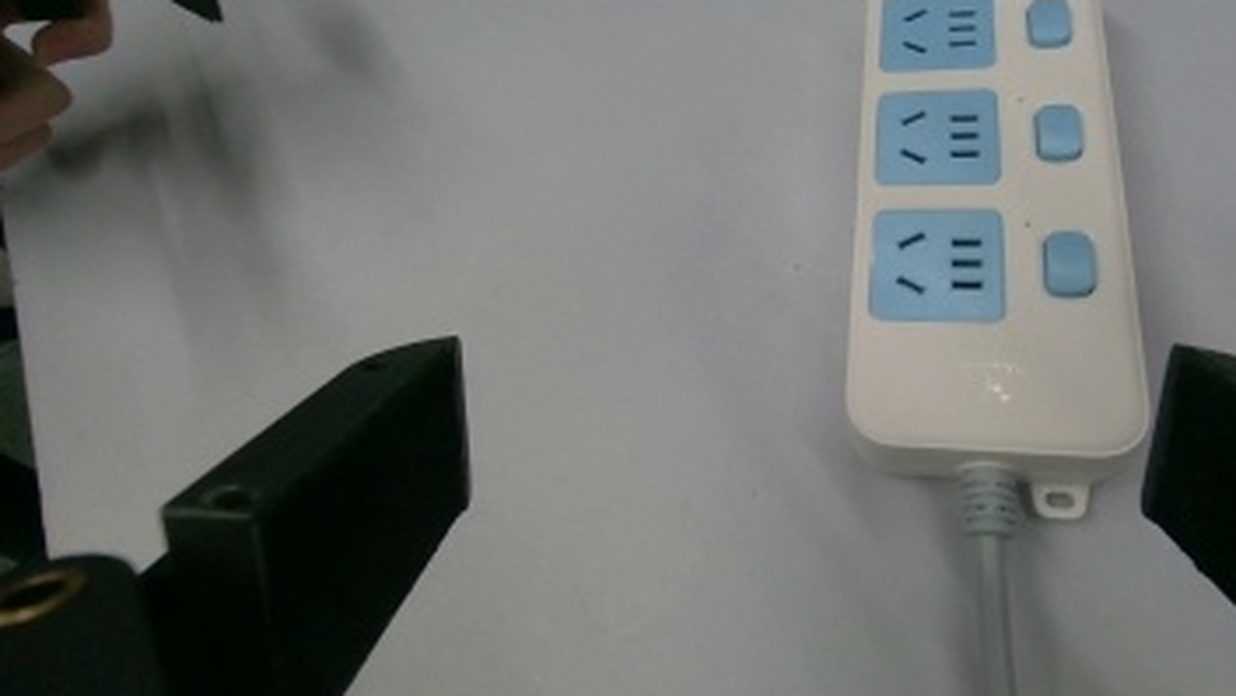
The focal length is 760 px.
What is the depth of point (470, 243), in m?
0.276
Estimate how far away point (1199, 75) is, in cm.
24.4
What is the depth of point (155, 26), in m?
0.386
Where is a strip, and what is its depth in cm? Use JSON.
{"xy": [992, 208], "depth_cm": 20.4}
